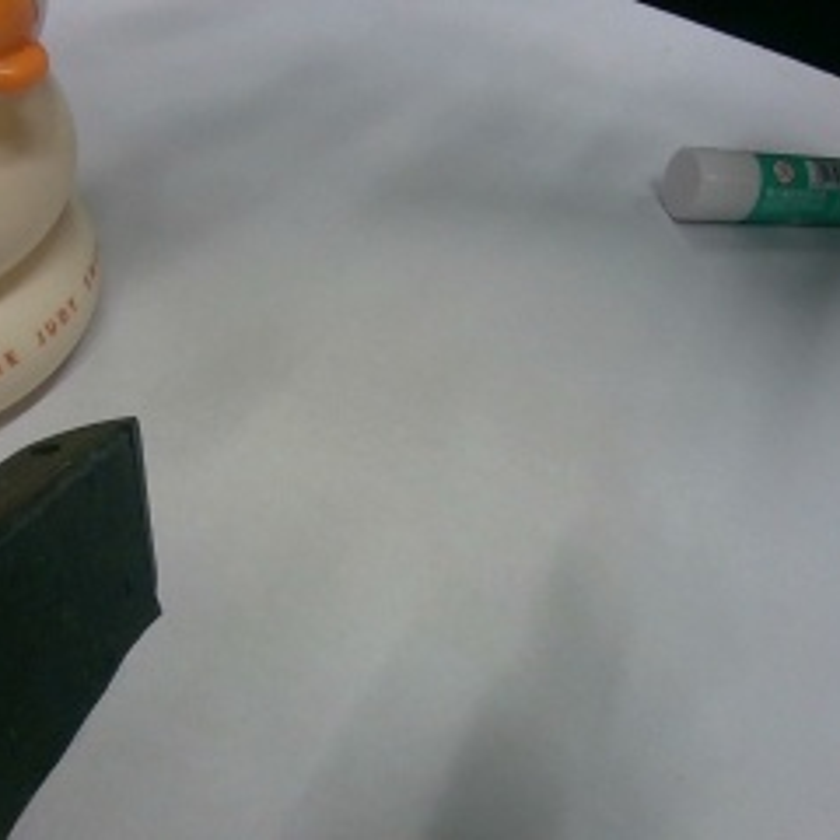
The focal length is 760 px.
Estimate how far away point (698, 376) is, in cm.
23.1
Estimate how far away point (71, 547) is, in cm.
6.8
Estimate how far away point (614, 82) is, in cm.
35.8
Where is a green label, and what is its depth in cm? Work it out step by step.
Position in the image: (820, 190)
Endpoints: (813, 159), (813, 222)
Size in pixels = 222 - 159 = 63 px
Actual size ≈ 2.3 cm
Distance = focal length · actual size / size in pixels = 760 · 2.3 / 63 = 27.7 cm
